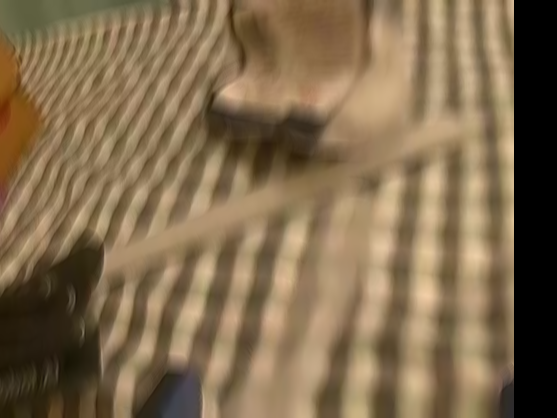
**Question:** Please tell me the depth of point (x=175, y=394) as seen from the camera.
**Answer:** 3.9 inches, roughly.

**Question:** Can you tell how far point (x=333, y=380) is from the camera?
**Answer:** Roughly 6.0 inches from the viewpoint.

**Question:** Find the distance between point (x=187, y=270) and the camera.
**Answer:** Point (x=187, y=270) sits about 8.2 inches away.

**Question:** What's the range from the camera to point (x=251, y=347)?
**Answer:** I'd estimate 6.7 inches.

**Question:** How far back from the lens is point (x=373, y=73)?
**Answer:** That's 7.0 inches.

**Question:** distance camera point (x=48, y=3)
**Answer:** Roughly 38.9 inches.

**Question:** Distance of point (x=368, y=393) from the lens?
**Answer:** About 5.7 inches from the camera.

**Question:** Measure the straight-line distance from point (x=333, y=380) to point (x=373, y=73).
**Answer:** ~4.5 inches

